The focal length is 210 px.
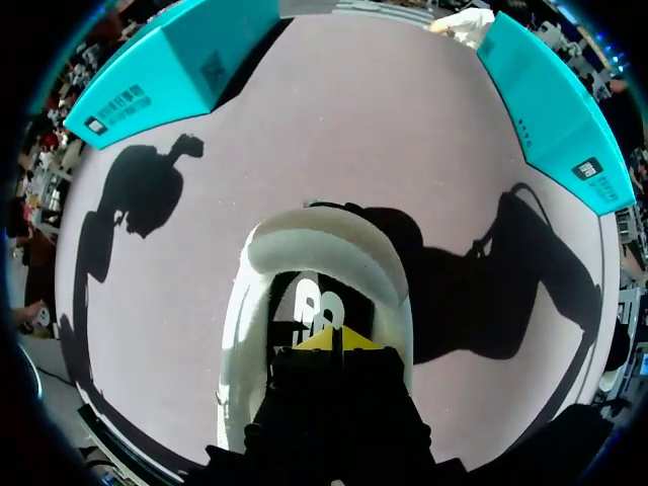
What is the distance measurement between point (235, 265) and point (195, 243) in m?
0.05

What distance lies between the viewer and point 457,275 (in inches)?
6.56

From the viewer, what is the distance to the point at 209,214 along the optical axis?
16.9 cm

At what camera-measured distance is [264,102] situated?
7.36 inches

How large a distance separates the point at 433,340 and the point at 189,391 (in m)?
0.25

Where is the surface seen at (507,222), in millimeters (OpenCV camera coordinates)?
(182, -29, 175)

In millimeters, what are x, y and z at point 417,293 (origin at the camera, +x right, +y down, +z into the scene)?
(65, 36, 164)

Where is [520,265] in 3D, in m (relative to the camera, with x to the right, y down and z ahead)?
(0.199, 0.018, 0.169)

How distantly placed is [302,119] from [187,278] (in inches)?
7.45

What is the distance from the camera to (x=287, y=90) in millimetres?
190

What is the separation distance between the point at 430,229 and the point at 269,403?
170 mm

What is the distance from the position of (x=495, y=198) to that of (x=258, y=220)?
23.6 centimetres

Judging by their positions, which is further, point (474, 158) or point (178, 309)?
point (474, 158)

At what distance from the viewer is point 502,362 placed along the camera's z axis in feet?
0.51

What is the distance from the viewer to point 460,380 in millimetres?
153

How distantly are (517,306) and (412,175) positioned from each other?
18.1 cm

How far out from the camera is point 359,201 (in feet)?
0.57

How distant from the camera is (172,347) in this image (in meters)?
0.15

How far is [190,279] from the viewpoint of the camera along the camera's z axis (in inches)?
6.34

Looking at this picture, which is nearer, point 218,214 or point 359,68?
point 218,214

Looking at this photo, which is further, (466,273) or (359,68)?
(359,68)
